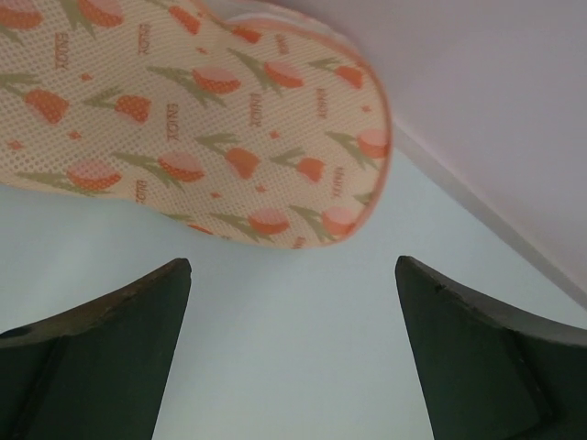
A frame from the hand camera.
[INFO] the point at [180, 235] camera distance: 26 centimeters.
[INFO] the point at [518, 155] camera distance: 30 centimeters.
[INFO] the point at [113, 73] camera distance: 22 centimeters.
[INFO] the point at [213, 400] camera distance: 26 centimeters.
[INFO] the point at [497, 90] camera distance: 26 centimeters.
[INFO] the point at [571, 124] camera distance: 25 centimeters.
